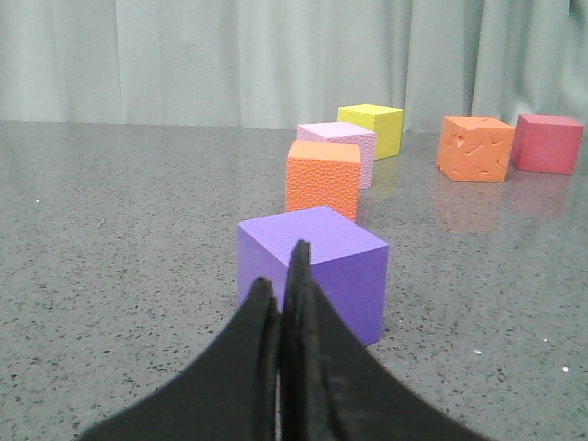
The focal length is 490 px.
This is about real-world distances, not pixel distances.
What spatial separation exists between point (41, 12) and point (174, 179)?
0.39 meters

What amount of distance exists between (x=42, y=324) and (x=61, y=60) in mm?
569

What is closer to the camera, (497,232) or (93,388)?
(93,388)

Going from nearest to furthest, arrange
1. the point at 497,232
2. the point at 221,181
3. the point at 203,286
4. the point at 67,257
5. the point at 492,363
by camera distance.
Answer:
the point at 492,363 < the point at 203,286 < the point at 67,257 < the point at 497,232 < the point at 221,181

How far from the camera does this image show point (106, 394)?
23.1 cm

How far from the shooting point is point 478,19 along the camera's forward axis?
2.421ft

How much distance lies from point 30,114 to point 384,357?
2.306 ft

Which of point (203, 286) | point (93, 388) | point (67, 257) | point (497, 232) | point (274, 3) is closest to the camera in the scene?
point (93, 388)

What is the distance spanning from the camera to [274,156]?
62.5 centimetres

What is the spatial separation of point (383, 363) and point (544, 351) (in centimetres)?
9.2

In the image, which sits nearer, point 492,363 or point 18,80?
point 492,363

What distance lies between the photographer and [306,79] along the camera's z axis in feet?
2.45

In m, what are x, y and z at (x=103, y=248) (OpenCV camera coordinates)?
(-0.142, 0.020, 0.367)

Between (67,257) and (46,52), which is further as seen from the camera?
(46,52)

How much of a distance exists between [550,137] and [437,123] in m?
0.22

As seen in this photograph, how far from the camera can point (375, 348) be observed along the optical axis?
10.67 inches

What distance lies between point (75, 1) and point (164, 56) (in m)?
0.14

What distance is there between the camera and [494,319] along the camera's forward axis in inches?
11.86

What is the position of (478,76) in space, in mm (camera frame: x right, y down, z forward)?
(285, -223, 760)

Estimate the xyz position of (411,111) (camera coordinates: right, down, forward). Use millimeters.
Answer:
(184, -171, 770)

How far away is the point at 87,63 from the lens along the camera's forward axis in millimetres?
723

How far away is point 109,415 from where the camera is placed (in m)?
0.22

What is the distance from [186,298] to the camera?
0.31m
